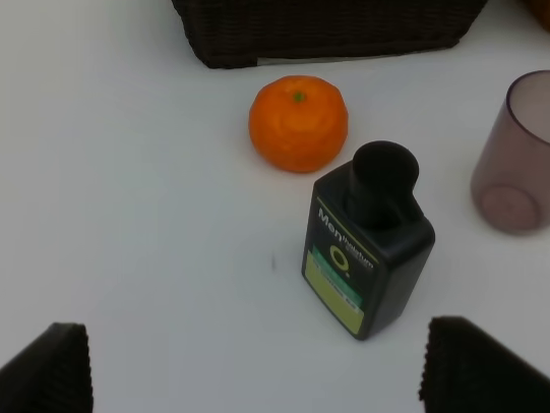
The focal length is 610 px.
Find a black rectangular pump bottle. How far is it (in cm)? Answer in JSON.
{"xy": [370, 236], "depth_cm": 31.5}
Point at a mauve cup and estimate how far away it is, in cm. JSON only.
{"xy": [514, 183], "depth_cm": 39.1}
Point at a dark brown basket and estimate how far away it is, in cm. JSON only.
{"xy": [252, 2], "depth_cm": 47.1}
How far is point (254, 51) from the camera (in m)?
0.523
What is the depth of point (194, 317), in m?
0.395
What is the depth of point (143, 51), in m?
0.547
